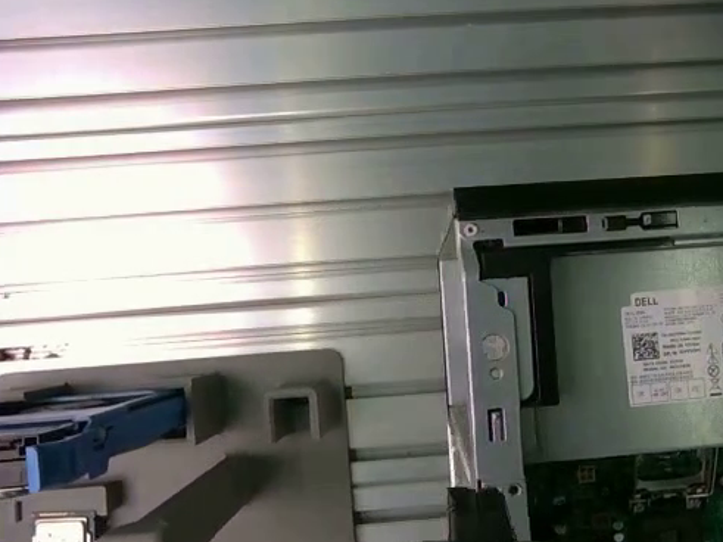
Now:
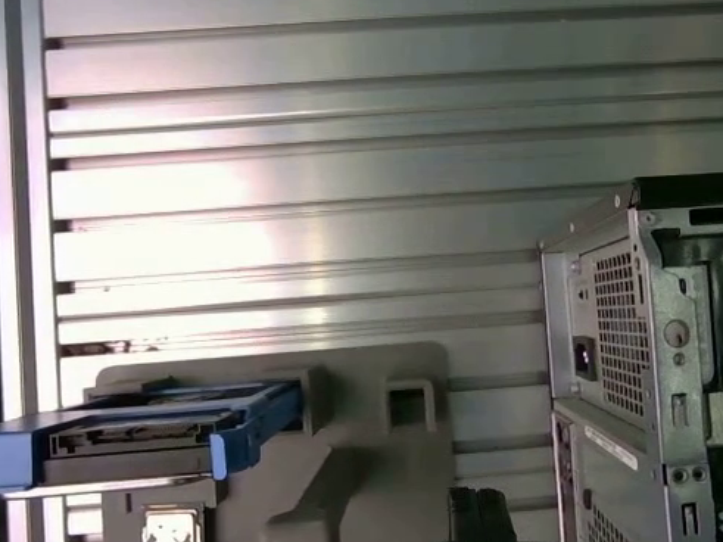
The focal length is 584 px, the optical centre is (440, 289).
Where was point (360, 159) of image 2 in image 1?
[259, 166]
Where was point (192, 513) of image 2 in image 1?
[82, 521]
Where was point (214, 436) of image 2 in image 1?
[29, 449]
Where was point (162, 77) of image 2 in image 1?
[62, 83]
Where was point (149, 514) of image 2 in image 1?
[39, 523]
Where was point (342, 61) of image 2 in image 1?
[242, 66]
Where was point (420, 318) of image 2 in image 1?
[318, 325]
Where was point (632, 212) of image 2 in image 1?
[456, 223]
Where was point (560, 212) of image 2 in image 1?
hidden
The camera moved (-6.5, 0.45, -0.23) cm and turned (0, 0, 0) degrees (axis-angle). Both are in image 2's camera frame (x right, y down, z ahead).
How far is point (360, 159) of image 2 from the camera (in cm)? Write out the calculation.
In image 1: (259, 166)
Lens distortion: small
Corrected for the turn = (259, 166) rotated by (0, 0, 0) degrees = (259, 166)
Disparity in x = 259 - 360 = -101 px
Pixels from centre = 259 - 440 = -181 px
Depth = (focal length · move right - pixels from centre · move ahead) / disparity = (584 · (-6.5) - (-181) · (-0.23)) / (-101) = (-3796 - 41.63) / (-101) = -3837.63 / (-101) = 38.0 cm
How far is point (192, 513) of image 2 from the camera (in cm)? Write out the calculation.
In image 1: (82, 521)
Lens distortion: small
Corrected for the turn = (82, 521) rotated by (0, 0, 0) degrees = (82, 521)
Disparity in x = 82 - 192 = -110 px
Pixels from centre = 82 - 440 = -358 px
Depth = (focal length · move right - pixels from centre · move ahead) / disparity = (584 · (-6.5) - (-358) · (-0.23)) / (-110) = (-3796 - 82.34) / (-110) = -3878.34 / (-110) = 35.3 cm
